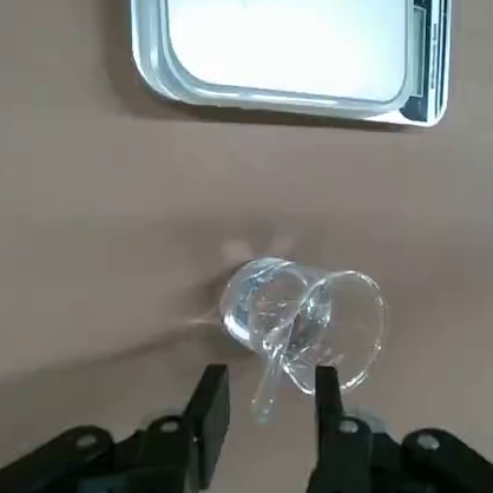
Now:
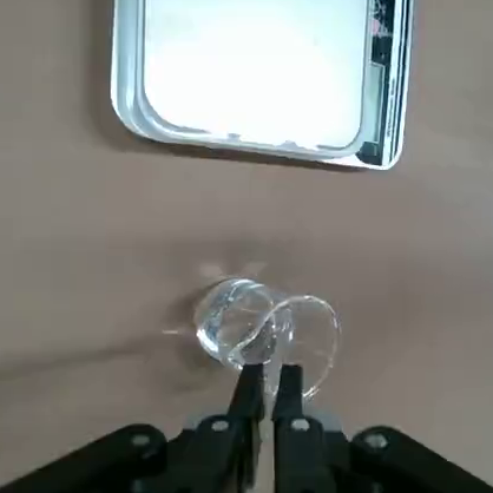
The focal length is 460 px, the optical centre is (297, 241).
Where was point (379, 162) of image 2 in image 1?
[423, 118]
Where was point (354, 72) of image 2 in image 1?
[396, 15]
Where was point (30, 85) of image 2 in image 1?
[40, 47]
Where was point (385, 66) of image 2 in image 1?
[426, 10]
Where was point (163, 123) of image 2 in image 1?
[192, 81]
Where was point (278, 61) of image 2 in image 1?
[314, 5]
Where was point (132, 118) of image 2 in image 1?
[158, 77]
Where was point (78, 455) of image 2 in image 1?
on the gripper
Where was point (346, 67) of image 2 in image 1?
[387, 10]
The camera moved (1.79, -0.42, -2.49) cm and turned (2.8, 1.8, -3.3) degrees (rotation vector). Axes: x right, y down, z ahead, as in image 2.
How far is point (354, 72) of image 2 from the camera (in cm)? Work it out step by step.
Match in image 1: (396, 15)
Lens distortion: small
With the camera's turn undone = (396, 15) rotated by (-2.8, -1.8, 3.3) degrees = (391, 49)
Parallax in x = 391 − 354 = 37 px
Pixels from centre = 391 − 297 = 94 px
Depth = (focal length × move right − pixels from centre × move ahead) / parallax = (460 × 1.79 − 94 × (-2.49)) / 37 = (823.4 − (-234.06)) / 37 = 1057.46 / 37 = 28.6 cm
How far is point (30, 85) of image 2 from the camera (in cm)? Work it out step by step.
Match in image 1: (40, 47)
Lens distortion: small
With the camera's turn undone = (40, 47) rotated by (-2.8, -1.8, 3.3) degrees = (37, 55)
Parallax in y = 55 − 85 = -30 px
Pixels from centre = 55 − 241 = -186 px
Depth = (focal length × move down − pixels from centre × move ahead) / parallax = (460 × (-0.42) − (-186) × (-2.49)) / (-30) = (-193.2 − 463.14) / (-30) = -656.34 / (-30) = 21.9 cm
